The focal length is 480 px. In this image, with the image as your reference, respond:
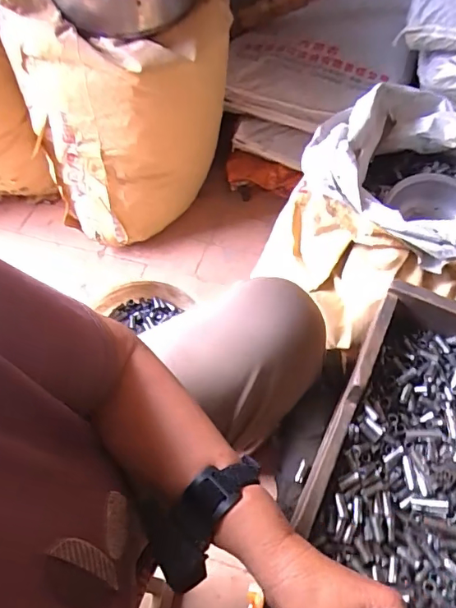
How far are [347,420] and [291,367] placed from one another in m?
0.082

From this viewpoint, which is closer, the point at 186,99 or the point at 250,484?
the point at 250,484

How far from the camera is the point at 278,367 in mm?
523

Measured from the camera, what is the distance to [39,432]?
31.0 cm

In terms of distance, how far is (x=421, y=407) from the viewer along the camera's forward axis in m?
0.537

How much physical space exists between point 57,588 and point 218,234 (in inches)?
37.18

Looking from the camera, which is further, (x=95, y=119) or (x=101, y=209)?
(x=101, y=209)

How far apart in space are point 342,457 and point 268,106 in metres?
0.815

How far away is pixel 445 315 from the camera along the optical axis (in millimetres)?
558

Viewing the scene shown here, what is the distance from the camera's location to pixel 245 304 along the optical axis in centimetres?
53.1

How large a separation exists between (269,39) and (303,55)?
0.075 meters

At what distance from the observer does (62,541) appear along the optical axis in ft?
1.009

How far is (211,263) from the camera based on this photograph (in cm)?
113.1

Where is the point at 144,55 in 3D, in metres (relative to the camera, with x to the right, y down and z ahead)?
(-0.125, -0.370, 0.764)

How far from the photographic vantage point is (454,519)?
18.66 inches

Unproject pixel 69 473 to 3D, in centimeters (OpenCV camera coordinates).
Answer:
(-11.1, 11.9, 33.1)

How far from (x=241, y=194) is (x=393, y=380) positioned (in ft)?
2.652

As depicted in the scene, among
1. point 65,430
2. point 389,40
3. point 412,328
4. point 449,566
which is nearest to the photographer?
point 65,430

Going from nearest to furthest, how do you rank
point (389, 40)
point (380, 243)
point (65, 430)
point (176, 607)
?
point (65, 430) → point (380, 243) → point (176, 607) → point (389, 40)

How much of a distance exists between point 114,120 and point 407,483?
2.364ft

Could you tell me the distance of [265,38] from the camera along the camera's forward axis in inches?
39.27

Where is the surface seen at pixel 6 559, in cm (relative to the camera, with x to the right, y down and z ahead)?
(-12.9, 14.8, 27.1)

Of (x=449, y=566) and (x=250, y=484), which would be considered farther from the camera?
(x=449, y=566)
